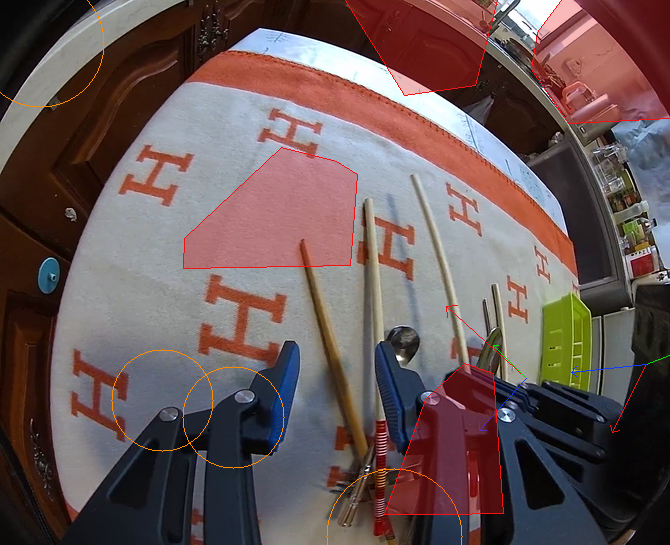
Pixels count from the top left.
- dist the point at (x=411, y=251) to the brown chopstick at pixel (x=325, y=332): 9 centimeters
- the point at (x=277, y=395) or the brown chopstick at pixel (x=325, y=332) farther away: the brown chopstick at pixel (x=325, y=332)
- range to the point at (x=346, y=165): 19 centimeters
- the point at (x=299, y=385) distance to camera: 14 centimeters
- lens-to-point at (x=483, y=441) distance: 6 centimeters
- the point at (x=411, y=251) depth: 19 centimeters
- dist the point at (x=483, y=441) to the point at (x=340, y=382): 10 centimeters
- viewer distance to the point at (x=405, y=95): 26 centimeters
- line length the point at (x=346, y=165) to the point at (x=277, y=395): 17 centimeters
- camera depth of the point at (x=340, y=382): 15 centimeters
